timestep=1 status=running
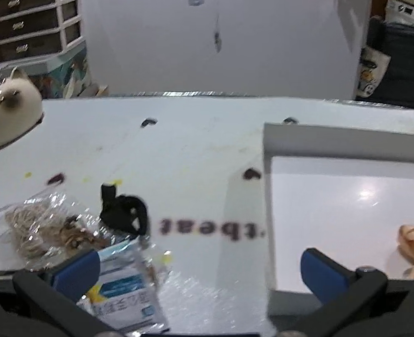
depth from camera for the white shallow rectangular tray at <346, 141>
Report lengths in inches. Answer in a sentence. It's roughly 17.4 inches from the lens.
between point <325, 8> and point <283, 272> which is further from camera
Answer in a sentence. I'd go with point <325, 8>.
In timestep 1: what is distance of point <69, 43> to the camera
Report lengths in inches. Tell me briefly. Roughly 40.4 inches.
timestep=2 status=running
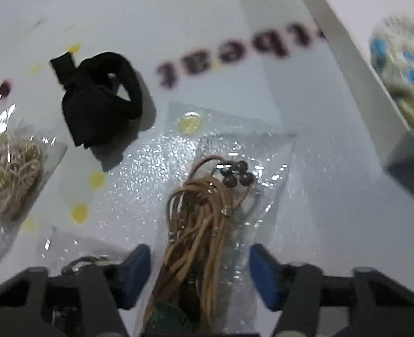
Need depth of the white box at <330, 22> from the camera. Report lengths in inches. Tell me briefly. Estimated at 6.5 inches.
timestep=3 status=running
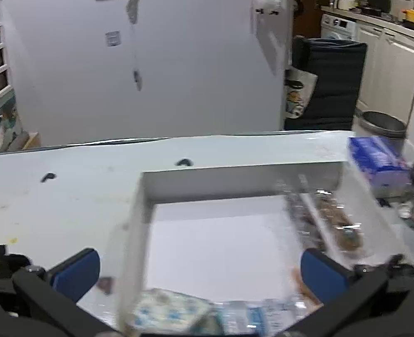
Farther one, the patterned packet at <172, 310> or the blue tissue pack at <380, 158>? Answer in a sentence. The more distant is the blue tissue pack.
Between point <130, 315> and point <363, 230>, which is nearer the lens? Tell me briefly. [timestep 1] Going with point <130, 315>.
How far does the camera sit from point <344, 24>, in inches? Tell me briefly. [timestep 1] 40.7 inches.
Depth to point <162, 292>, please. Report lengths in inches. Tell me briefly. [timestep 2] Close to 5.5 inches.
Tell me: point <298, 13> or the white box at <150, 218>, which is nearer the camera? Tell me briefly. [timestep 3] The white box at <150, 218>, I think.
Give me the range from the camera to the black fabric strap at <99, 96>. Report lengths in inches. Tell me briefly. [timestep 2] Approximately 7.5 inches.
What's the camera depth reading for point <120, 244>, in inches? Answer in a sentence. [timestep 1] Its depth is about 11.7 inches.
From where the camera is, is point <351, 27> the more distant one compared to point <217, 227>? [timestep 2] Yes
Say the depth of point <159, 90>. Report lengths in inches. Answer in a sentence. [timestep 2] It's 8.5 inches away.
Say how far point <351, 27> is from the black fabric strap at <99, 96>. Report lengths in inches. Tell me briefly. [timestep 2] Just about 7.2 inches.
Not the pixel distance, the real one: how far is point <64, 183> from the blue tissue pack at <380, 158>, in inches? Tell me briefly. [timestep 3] Looks like 21.3 inches.
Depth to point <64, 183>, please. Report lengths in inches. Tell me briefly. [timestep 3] Around 20.2 inches.
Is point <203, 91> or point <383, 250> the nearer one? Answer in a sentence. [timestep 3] That's point <383, 250>.
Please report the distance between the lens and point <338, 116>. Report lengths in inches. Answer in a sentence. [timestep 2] It's 7.0 inches away.
